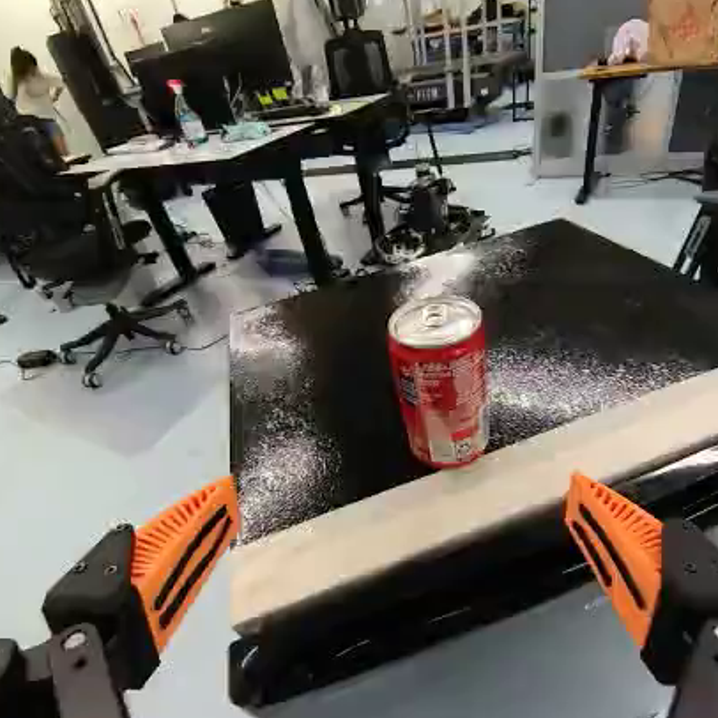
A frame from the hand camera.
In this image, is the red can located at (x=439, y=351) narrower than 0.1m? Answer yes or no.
Yes.
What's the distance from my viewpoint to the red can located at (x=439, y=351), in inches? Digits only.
8.9
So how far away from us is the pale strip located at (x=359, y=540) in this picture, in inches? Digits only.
10.0
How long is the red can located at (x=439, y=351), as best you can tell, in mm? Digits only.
108
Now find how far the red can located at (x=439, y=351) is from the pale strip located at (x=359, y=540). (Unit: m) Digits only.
0.123
